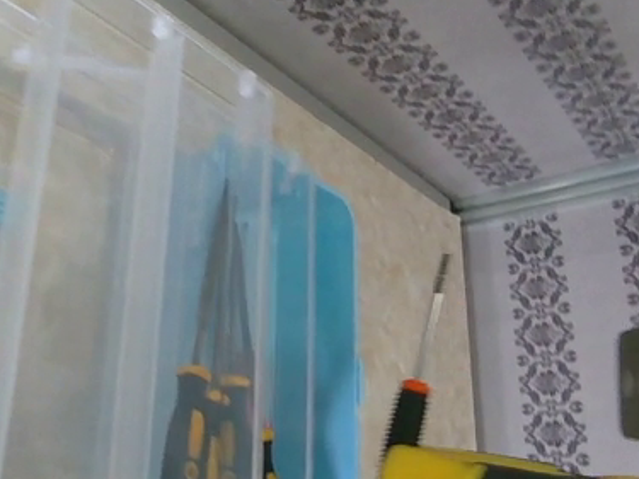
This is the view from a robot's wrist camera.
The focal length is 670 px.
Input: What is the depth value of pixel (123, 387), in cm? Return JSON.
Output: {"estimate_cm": 24.4}
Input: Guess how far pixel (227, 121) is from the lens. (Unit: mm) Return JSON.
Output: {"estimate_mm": 359}
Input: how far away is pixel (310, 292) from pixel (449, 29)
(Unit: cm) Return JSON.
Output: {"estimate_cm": 27.1}
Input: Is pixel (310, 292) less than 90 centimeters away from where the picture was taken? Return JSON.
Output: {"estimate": true}
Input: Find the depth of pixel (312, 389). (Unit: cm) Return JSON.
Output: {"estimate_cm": 47.4}
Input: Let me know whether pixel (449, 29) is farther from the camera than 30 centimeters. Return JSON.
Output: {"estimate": true}
